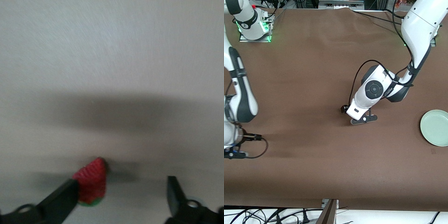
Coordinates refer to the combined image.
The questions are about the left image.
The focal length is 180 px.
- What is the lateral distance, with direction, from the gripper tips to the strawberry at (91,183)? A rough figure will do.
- 2 centimetres to the left
